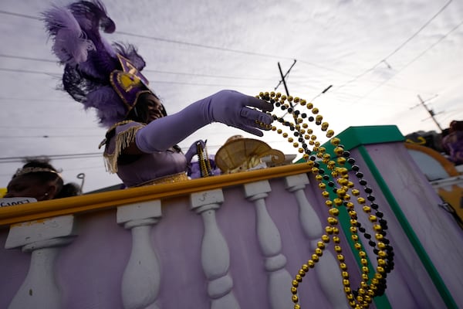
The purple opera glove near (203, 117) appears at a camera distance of 0.662 metres.
